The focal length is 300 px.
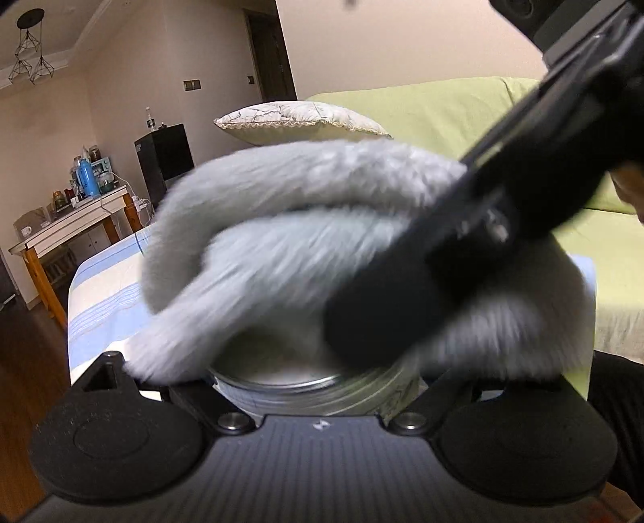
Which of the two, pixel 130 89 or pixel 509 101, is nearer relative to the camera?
pixel 509 101

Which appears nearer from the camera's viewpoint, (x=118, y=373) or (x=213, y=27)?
(x=118, y=373)

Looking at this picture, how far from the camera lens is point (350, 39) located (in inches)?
44.52

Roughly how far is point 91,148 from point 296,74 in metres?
2.916

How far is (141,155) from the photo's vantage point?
74.36 inches

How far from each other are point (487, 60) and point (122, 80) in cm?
298.4

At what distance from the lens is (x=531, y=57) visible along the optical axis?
2.369 ft

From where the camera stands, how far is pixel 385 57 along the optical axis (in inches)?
42.85

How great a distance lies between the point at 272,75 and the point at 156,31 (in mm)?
1282

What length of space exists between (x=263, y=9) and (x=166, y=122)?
1.737 metres

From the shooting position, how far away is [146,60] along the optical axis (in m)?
1.783

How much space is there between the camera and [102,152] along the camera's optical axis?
8.768ft

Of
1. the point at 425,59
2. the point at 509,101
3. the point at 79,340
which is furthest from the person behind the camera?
the point at 425,59

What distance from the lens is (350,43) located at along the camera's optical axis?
1142mm

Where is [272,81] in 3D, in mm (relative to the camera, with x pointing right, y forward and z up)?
(-515, 2587, 1836)

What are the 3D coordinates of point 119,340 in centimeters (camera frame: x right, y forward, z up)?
(-21.7, 25.8, -8.1)

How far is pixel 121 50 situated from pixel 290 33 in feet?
6.615

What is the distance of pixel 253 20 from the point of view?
2.291 metres

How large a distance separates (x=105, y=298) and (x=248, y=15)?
10.607ft

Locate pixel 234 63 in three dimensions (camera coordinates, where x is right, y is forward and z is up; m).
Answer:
(-0.831, 2.251, 1.860)

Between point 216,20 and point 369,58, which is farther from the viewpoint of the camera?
point 216,20

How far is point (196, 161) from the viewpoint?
2.091 meters

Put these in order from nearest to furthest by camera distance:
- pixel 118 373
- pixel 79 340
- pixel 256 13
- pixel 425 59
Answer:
pixel 118 373 → pixel 79 340 → pixel 425 59 → pixel 256 13
